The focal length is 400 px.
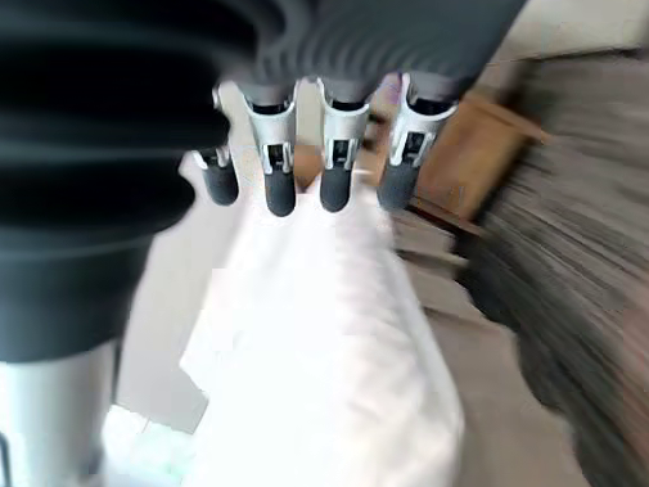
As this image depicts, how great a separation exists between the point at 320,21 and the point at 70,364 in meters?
0.079

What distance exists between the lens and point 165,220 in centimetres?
6.9

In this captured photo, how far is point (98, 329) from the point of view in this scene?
0.074m

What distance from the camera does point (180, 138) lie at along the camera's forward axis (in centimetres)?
6.1

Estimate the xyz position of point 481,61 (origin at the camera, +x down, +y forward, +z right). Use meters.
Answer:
(-0.036, 0.087, 0.031)

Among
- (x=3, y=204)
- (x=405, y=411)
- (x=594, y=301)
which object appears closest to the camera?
(x=3, y=204)

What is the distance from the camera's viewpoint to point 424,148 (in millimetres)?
139

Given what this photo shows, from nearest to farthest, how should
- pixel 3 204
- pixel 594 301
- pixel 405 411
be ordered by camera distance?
1. pixel 3 204
2. pixel 405 411
3. pixel 594 301

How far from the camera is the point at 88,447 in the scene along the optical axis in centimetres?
9.5

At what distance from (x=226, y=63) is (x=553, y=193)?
47.05 inches

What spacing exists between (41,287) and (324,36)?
63mm

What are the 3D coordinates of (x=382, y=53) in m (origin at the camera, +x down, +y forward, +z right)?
(-0.035, 0.078, 0.010)

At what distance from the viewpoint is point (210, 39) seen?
0.183 feet

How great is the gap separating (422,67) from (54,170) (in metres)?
0.069

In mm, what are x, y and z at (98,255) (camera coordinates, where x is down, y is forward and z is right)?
(2, 63, -38)

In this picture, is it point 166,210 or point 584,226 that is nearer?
point 166,210

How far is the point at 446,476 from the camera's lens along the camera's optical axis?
14.61 inches

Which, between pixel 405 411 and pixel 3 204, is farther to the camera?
pixel 405 411

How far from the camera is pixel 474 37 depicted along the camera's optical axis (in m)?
0.076

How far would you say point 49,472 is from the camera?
0.304ft

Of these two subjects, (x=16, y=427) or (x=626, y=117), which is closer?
(x=16, y=427)
